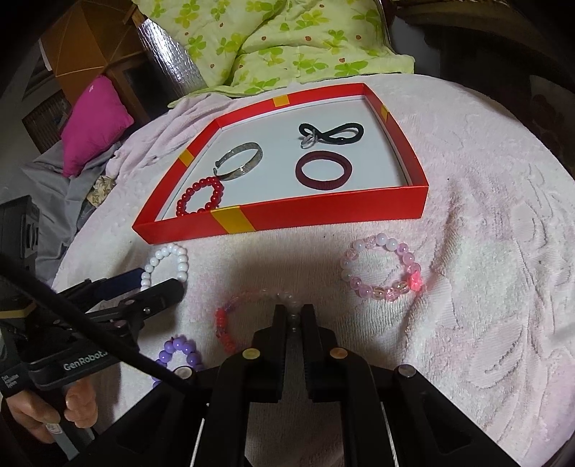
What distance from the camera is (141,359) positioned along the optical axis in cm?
4.3

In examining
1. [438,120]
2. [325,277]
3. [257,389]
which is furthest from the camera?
[438,120]

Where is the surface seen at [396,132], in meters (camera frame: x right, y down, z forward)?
(0.098, -0.113, 0.167)

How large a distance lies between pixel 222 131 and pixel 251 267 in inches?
11.82

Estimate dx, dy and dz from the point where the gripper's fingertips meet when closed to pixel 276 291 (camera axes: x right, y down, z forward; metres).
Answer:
(-0.010, -0.013, 0.010)

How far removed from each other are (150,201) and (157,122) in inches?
20.19

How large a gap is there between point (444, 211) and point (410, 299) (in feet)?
0.268

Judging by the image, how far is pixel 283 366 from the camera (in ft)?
0.252

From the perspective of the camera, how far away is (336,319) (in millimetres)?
118

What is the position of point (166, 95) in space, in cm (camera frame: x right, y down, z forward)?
(-61.8, -78.0, 74.7)

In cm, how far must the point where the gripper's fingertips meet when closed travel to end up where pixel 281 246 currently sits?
5.1

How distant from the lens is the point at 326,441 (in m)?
0.081

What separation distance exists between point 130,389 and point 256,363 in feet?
0.513

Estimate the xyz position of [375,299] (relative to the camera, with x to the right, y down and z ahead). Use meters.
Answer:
(0.047, 0.026, 0.117)

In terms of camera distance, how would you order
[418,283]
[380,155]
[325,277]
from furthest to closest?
[380,155] → [325,277] → [418,283]

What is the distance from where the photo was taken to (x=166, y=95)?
29.56 inches

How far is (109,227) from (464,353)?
0.491m

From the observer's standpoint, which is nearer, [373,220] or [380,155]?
[373,220]

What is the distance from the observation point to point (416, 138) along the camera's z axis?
0.195m

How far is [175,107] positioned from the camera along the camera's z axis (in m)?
0.444

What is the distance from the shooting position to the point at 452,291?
4.05 inches

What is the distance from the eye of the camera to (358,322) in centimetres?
11.3

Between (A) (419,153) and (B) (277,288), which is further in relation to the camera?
(A) (419,153)

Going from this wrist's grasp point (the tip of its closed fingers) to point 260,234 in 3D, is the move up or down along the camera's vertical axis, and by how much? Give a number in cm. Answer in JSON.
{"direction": "up", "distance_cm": 5.1}

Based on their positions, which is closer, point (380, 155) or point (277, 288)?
point (277, 288)

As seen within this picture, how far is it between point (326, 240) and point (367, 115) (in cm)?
20.7

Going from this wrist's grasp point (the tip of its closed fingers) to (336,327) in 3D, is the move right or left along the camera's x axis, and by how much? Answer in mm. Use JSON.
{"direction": "right", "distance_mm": 24}
